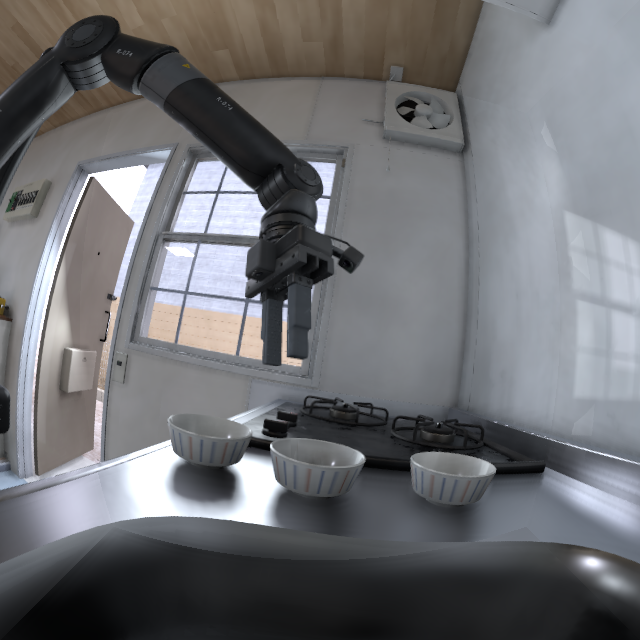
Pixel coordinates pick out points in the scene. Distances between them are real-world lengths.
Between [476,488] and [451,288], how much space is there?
862mm

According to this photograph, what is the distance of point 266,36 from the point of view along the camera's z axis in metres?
0.97

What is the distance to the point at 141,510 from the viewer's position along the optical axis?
0.522ft

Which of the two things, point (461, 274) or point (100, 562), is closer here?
point (100, 562)

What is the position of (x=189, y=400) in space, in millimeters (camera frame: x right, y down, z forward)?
(-467, 288, 1000)

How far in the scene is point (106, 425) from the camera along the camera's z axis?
100.9cm

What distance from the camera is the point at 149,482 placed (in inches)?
8.07

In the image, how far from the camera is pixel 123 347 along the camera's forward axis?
1056 mm

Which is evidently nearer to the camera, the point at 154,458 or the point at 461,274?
the point at 154,458

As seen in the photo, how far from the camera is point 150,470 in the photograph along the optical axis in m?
0.23

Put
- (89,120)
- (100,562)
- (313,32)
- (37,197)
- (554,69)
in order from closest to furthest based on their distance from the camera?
(100,562) < (554,69) < (313,32) < (37,197) < (89,120)

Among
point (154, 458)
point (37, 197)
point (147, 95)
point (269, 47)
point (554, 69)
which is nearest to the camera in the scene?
point (154, 458)

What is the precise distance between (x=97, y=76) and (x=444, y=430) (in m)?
0.84

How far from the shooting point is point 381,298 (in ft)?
3.29

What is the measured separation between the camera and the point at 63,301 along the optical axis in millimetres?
1400

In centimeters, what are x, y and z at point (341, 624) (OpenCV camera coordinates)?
(1.7, 24.7, 15.9)

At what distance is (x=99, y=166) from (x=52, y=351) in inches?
44.76

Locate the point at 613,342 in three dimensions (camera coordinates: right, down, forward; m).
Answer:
(0.429, 0.033, 0.299)

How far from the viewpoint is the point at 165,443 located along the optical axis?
30.8 cm

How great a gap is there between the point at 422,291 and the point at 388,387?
1.121 ft

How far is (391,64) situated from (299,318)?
4.848ft

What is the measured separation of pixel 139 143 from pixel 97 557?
5.848ft

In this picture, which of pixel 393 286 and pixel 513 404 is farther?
pixel 393 286
